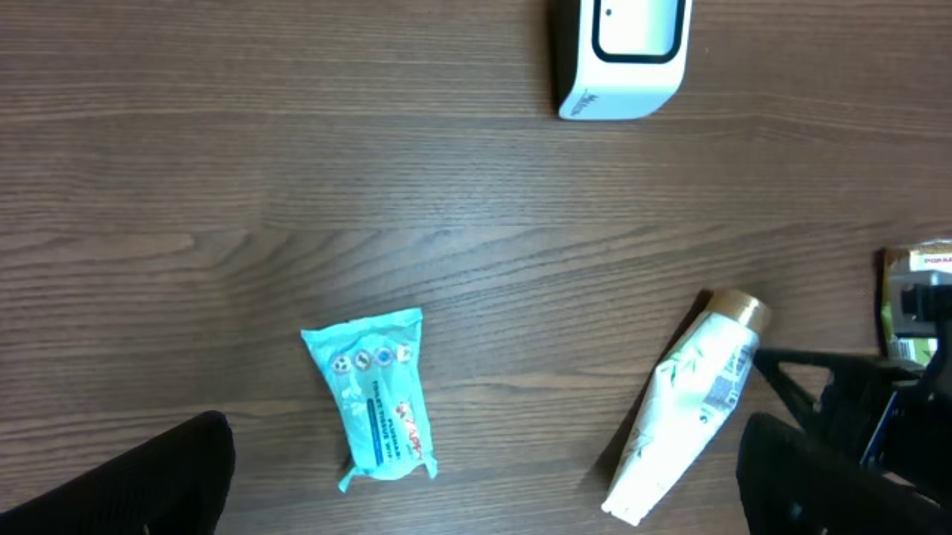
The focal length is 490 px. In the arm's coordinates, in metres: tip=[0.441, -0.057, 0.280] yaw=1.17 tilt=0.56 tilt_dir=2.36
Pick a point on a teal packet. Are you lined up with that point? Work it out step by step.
Teal packet: at (365, 349)
Going straight down, the gripper lands at: (394, 335)
Error right in the picture ≈ -0.020 m
Error up in the picture ≈ -0.011 m
Picture right, in the arm's axes = (cos(yaw), sin(yaw)) = (cos(1.17), sin(1.17)) = (0.390, 0.921)
Picture up, in the arm's axes = (-sin(yaw), cos(yaw)) = (-0.921, 0.390)
Move = error right × picture right + error up × picture up = -0.020 × (0.390, 0.921) + (-0.011) × (-0.921, 0.390) = (0.002, -0.023) m
Goal = tip + move = (0.441, -0.057) + (0.002, -0.023) = (0.443, -0.080) m
Distance to move = √(0.002² + (-0.023)²) = 0.023 m
Lined up (within 0.02 m)? 0.023 ≥ 0.02, so no
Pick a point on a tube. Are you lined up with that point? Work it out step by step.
Tube: at (699, 378)
Going straight down, the gripper lands at: (394, 335)
Error right in the picture ≈ 0.243 m
Error up in the picture ≈ -0.035 m
Picture right, in the arm's axes = (cos(yaw), sin(yaw)) = (cos(1.17), sin(1.17)) = (0.390, 0.921)
Picture up, in the arm's axes = (-sin(yaw), cos(yaw)) = (-0.921, 0.390)
Move = error right × picture right + error up × picture up = 0.243 × (0.390, 0.921) + (-0.035) × (-0.921, 0.390) = (0.127, 0.210) m
Goal = tip + move = (0.441, -0.057) + (0.127, 0.210) = (0.568, 0.153) m
Distance to move = √(0.127² + 0.210²) = 0.245 m
Lined up (within 0.02 m)? 0.245 ≥ 0.02, so no
